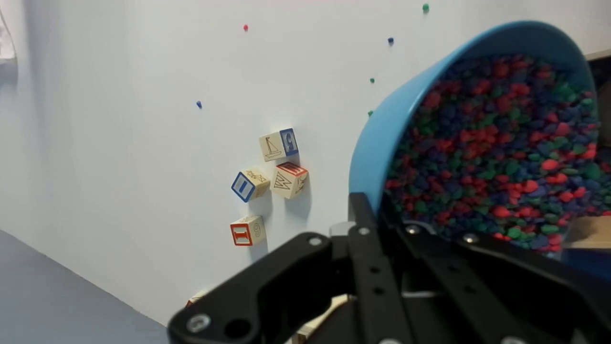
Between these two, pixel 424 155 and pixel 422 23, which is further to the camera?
pixel 422 23

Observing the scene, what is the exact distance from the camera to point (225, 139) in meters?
0.474

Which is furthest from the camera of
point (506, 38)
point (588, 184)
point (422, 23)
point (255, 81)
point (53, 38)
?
point (53, 38)

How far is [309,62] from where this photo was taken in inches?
15.30

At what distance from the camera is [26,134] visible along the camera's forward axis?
0.737 meters

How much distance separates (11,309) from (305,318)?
81.5 centimetres

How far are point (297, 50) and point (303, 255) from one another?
1.067 ft

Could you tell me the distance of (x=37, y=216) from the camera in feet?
2.619

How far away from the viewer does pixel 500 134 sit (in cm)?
22.0

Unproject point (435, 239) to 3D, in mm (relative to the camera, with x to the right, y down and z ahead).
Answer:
(45, 23, 123)

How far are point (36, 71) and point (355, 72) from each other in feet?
2.107

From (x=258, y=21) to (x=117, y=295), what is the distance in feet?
2.039

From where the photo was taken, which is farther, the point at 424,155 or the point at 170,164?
the point at 170,164

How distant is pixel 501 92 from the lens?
208mm

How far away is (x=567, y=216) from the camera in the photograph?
21.6 cm

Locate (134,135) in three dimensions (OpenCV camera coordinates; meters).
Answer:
(-0.281, -0.063, 0.566)

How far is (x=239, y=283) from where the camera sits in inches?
3.91

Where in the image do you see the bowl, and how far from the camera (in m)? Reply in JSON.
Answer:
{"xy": [376, 143], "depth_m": 0.165}
